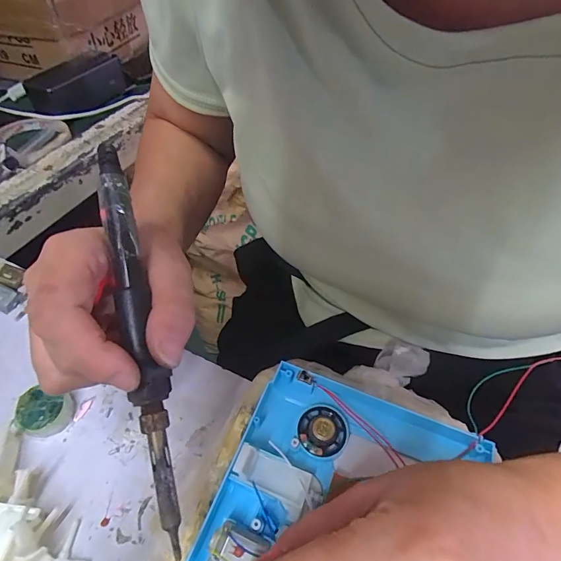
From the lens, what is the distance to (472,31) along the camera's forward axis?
156mm

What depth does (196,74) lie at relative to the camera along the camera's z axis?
0.293 metres

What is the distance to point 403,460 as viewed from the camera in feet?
0.712

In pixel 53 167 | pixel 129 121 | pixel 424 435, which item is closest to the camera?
pixel 424 435

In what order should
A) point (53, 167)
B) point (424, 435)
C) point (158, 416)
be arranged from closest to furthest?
point (158, 416) → point (424, 435) → point (53, 167)

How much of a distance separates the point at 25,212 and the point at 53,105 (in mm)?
190

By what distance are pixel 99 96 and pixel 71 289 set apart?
1.676 feet

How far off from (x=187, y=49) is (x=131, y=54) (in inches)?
19.64

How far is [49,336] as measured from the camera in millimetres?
150

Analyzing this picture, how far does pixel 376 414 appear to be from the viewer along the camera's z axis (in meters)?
0.232

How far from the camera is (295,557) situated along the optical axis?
124 millimetres

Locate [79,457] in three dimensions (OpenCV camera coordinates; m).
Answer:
(-0.132, 0.117, 0.252)

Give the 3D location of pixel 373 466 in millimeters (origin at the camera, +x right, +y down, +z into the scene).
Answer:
(52, 105, 217)

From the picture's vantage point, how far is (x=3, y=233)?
1.285 feet

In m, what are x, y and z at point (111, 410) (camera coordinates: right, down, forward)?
(-0.120, 0.092, 0.270)

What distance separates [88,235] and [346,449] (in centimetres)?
18.2

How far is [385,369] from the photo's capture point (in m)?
0.266

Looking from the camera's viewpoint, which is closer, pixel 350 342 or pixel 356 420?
pixel 356 420

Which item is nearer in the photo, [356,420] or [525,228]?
[525,228]

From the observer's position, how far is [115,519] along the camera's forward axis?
0.230m

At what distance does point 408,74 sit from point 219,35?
12.8cm

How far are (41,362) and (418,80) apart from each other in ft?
0.729

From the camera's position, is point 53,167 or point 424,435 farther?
point 53,167
